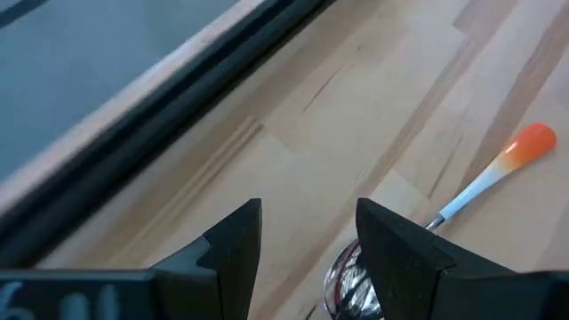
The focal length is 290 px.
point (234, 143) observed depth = 15.6 centimetres
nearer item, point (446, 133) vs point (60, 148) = point (60, 148)
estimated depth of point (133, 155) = 14.5 centimetres
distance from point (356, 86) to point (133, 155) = 12.9 centimetres
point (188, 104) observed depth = 15.3 centimetres
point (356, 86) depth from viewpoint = 17.2 centimetres
